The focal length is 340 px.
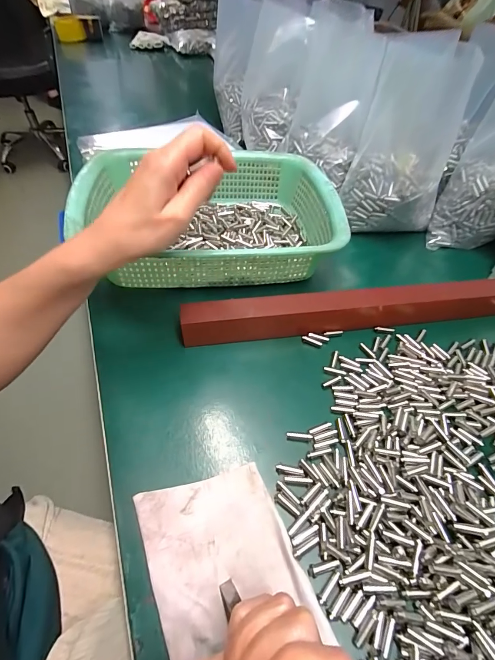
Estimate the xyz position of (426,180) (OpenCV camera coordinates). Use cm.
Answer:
(23.7, -19.9, 42.7)

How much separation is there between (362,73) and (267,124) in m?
0.173

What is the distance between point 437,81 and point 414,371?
348 millimetres

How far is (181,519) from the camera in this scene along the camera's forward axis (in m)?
0.247

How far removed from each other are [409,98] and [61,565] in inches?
26.08

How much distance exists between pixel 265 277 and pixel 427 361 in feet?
0.625

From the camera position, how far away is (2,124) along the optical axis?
2.063 meters

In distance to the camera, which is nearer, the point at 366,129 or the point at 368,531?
the point at 368,531

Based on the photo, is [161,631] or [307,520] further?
[307,520]

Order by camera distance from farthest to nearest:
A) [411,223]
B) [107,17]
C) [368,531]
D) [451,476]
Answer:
[107,17]
[411,223]
[451,476]
[368,531]

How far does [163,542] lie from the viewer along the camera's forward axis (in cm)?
23.9

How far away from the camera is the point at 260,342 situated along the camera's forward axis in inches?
13.88

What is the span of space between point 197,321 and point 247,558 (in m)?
0.186

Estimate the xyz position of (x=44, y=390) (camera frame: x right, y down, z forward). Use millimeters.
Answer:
(-301, 88, 522)

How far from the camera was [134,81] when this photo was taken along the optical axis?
1185 mm

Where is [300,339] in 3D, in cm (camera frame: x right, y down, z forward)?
(5.7, 0.8, 35.5)

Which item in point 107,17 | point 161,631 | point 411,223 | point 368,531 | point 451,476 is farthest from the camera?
point 107,17

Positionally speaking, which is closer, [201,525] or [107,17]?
[201,525]

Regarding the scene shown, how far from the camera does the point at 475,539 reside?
0.773ft

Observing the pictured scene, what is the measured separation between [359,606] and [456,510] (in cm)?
9.4

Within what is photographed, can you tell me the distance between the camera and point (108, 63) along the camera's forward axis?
3.429 feet

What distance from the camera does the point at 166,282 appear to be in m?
0.370

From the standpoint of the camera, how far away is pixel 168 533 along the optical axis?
24.3 centimetres
